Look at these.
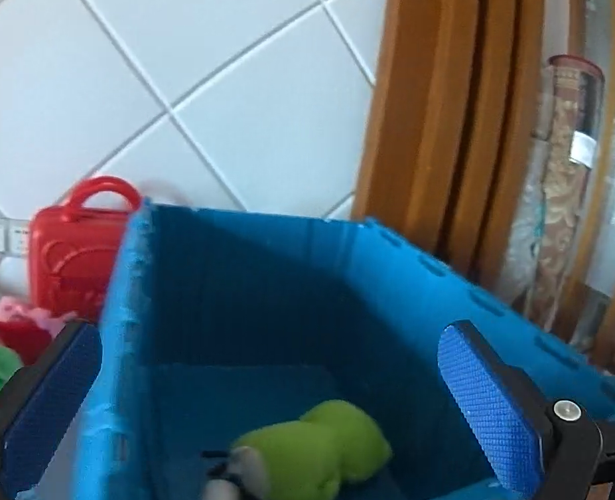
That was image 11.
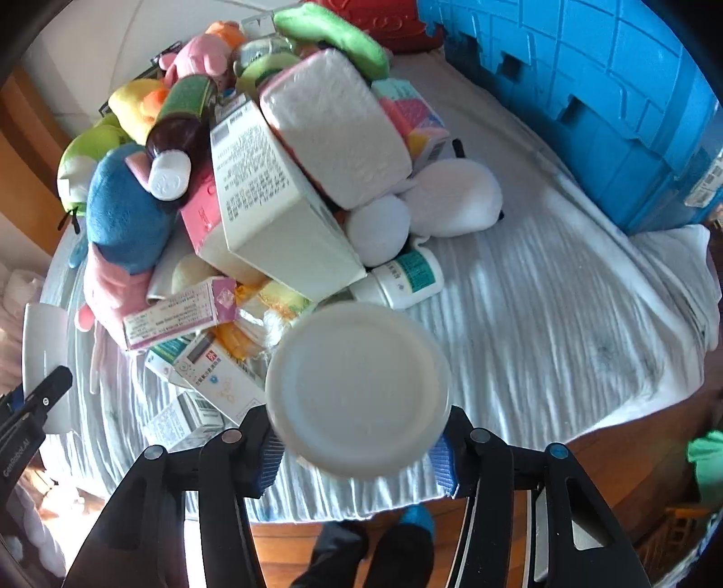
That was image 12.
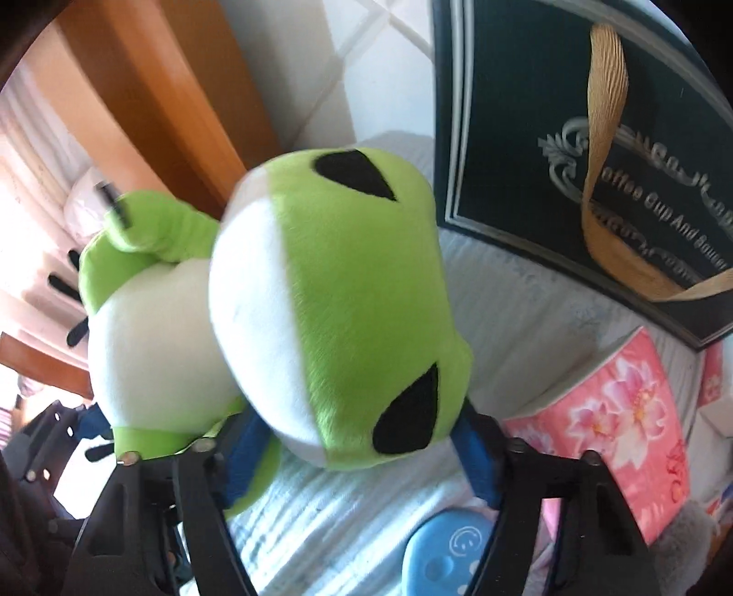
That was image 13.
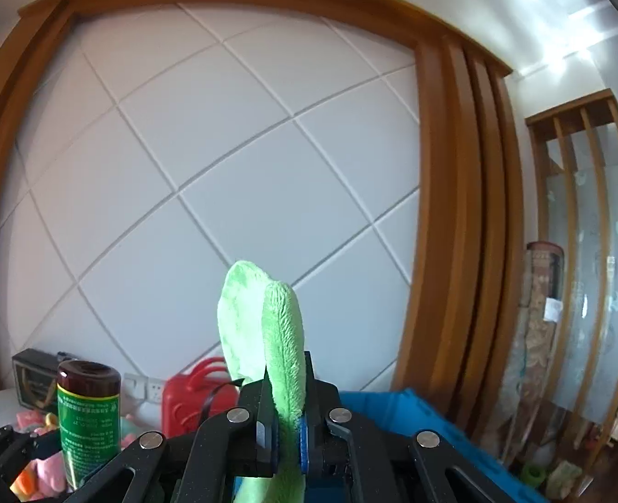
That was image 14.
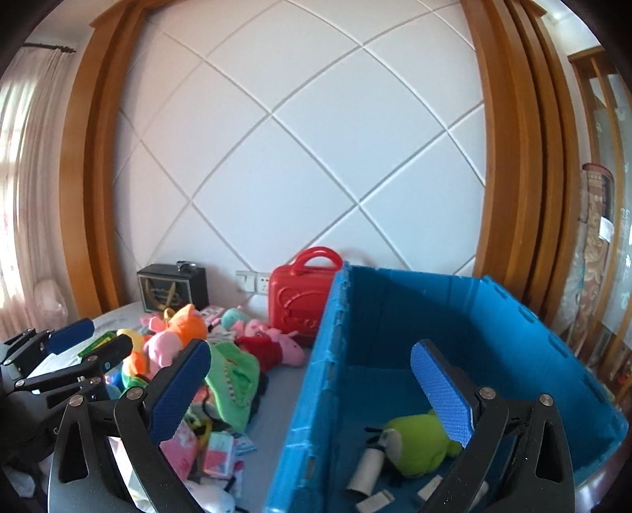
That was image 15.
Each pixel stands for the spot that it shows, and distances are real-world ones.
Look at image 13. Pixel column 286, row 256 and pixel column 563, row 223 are 12.3 cm apart.
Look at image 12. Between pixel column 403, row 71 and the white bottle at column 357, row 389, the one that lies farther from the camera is pixel column 403, row 71.
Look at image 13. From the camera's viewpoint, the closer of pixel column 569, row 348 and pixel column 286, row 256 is pixel column 286, row 256.
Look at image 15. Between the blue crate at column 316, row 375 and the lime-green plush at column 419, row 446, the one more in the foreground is the blue crate.
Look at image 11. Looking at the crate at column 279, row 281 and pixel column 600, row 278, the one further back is pixel column 600, row 278.
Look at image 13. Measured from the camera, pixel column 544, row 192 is 9.6 cm away.
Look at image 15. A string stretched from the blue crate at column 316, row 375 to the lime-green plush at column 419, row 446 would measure 27.0 cm.
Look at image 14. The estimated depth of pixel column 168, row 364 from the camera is 68.9 cm.
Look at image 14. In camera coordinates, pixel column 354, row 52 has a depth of 88.2 cm.
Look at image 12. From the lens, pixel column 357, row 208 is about 17.4 cm away.
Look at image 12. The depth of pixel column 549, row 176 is 22.3 cm.
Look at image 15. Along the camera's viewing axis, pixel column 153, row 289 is 77.6 cm out.
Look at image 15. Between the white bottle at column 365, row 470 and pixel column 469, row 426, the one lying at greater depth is the white bottle at column 365, row 470.
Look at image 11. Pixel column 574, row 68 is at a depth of 94.9 cm.
